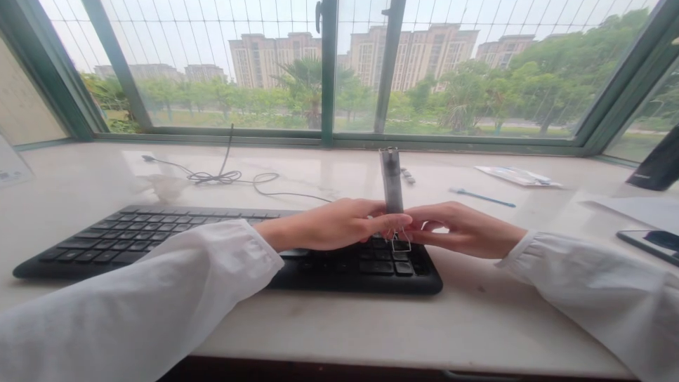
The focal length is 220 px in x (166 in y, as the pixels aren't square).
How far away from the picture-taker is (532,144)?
0.81m

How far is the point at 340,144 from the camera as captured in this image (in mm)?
791

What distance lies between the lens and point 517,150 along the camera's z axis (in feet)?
2.71

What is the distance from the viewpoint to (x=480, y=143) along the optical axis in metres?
0.82

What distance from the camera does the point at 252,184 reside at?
464 millimetres

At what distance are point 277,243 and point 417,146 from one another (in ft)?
2.56

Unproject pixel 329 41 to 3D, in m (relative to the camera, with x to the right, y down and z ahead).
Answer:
(-0.028, -0.559, 0.592)

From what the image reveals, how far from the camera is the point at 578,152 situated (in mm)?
810

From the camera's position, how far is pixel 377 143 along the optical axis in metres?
0.81

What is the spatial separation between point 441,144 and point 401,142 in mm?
155

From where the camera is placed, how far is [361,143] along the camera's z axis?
0.81 meters

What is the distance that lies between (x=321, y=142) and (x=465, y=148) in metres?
0.55

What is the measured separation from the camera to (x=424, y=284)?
21.9 cm

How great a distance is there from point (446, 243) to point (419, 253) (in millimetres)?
41

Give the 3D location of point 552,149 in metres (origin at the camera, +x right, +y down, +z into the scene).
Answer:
(0.806, -0.208, 0.825)

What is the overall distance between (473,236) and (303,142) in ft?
2.39

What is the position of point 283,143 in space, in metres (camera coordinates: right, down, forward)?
(-0.216, -0.245, 0.827)
